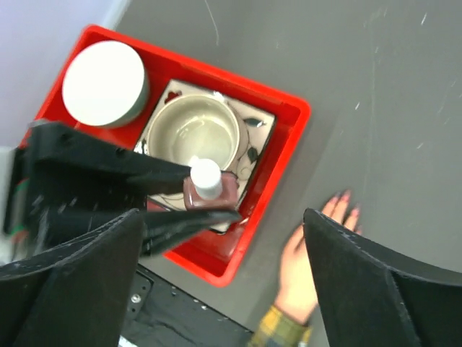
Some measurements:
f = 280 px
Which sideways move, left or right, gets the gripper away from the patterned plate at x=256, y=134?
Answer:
left
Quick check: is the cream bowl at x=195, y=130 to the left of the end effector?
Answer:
yes
